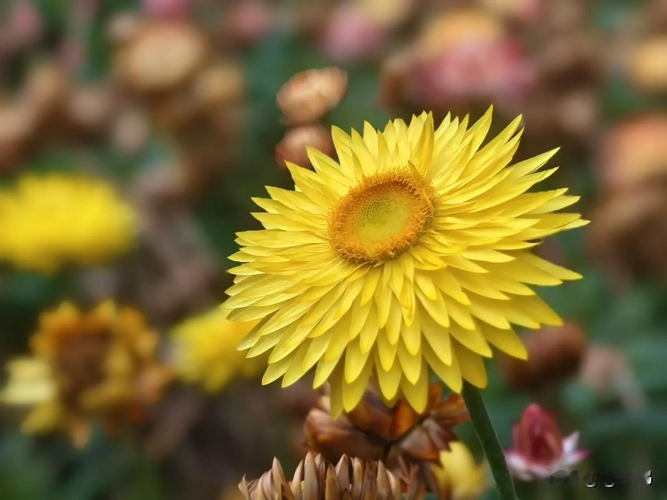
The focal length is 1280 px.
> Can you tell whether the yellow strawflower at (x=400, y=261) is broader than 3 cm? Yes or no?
Yes
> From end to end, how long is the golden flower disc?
2.1 cm
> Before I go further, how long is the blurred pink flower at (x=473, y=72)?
4.3 cm
